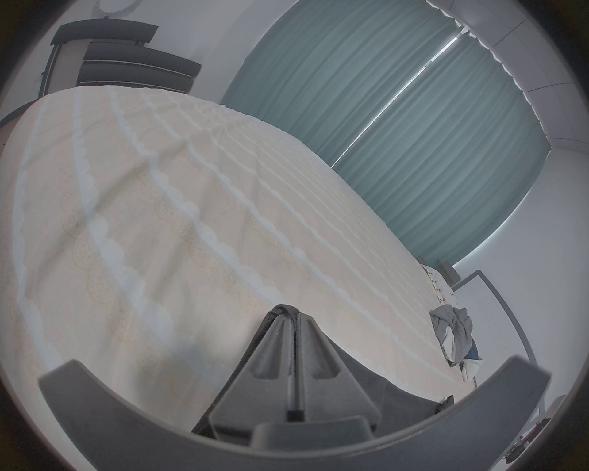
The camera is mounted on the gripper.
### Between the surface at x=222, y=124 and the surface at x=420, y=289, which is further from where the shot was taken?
surface at x=420, y=289

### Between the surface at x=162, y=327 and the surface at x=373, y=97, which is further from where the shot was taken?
surface at x=373, y=97

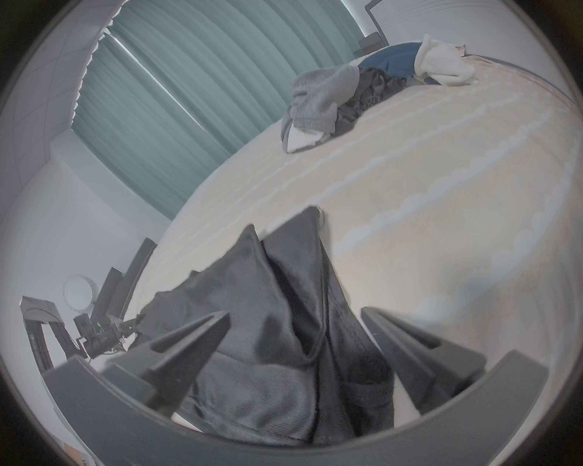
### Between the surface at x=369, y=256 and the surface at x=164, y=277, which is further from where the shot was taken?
surface at x=164, y=277

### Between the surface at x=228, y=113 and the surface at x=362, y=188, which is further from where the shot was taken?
surface at x=228, y=113

